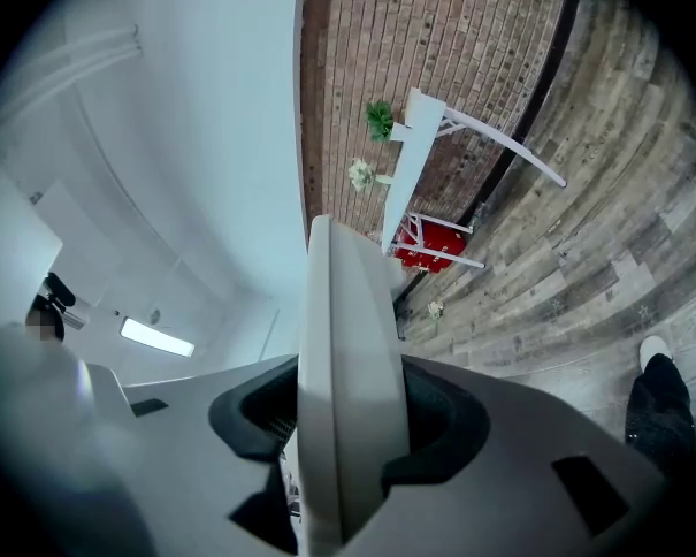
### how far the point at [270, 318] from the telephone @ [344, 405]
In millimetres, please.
They're about 3518 millimetres apart.

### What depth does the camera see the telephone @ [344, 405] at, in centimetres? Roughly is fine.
I'd estimate 6 centimetres.

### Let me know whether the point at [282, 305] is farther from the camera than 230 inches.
No

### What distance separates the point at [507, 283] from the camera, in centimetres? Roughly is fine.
About 80 centimetres from the camera.

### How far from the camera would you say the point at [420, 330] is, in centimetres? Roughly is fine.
186 centimetres or so.

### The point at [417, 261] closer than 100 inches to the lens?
Yes

